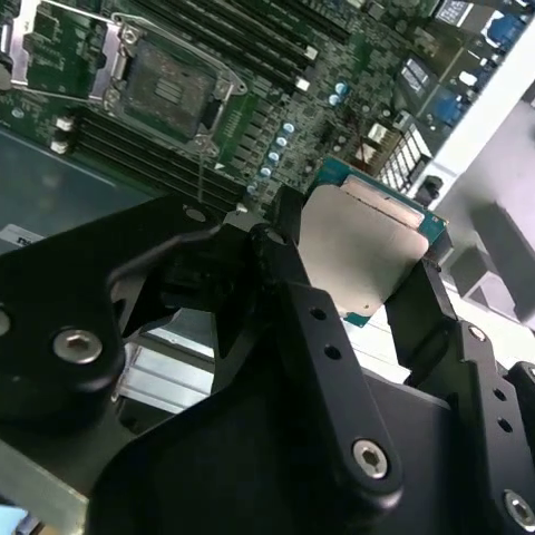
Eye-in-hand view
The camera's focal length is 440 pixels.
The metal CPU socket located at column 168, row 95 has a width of 6 cm.
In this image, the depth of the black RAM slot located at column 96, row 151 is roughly 36 cm.
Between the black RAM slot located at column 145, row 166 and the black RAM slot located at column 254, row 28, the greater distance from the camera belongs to the black RAM slot located at column 145, row 166.
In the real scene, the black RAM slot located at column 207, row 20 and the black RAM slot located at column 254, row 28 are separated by 3 cm, point to point.
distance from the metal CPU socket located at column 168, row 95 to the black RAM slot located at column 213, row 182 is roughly 7 cm
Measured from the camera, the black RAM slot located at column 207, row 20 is 31 cm away.
